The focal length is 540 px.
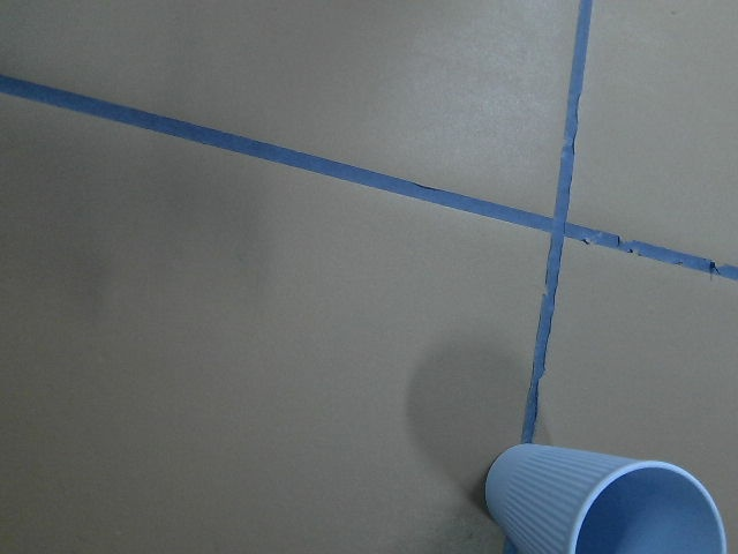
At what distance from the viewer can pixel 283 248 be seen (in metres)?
0.32

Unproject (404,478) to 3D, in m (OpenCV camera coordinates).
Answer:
(0.021, 0.120, 0.325)

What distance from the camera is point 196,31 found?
318 mm

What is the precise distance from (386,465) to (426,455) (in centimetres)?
2.5

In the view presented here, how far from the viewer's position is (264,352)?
1.023ft

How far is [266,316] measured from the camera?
12.36 inches

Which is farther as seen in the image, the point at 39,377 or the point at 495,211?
the point at 495,211

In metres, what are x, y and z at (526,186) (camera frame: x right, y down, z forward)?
(0.106, -0.063, 0.361)

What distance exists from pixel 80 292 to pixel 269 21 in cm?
19.5

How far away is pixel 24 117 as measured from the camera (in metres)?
0.29

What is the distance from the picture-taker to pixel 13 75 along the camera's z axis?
0.29 meters

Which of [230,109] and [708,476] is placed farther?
[708,476]

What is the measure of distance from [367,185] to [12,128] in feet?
0.65

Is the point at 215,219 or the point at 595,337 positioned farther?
the point at 595,337

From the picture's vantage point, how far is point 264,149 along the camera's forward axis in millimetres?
321

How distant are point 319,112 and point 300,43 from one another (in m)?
0.04

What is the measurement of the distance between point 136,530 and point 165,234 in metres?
0.16

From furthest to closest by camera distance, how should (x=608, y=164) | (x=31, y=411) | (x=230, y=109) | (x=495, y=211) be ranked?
(x=608, y=164) → (x=495, y=211) → (x=230, y=109) → (x=31, y=411)

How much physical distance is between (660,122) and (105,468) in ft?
1.41

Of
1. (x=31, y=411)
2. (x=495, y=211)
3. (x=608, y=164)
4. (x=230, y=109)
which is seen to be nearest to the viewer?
(x=31, y=411)

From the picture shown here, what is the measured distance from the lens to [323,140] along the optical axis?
33.1cm

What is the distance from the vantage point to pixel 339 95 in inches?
13.21

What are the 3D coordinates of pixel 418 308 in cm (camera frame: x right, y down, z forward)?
(3.0, 1.8, 33.6)
